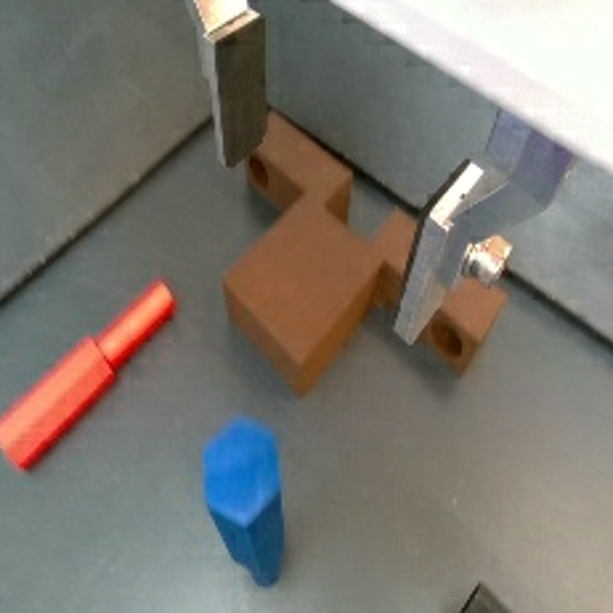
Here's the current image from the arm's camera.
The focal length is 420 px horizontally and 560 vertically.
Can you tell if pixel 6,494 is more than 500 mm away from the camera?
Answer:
no
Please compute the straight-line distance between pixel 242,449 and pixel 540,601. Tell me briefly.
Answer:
About 161 mm, straight-line.
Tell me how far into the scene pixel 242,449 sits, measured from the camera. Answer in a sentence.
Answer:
It's about 114 mm away.
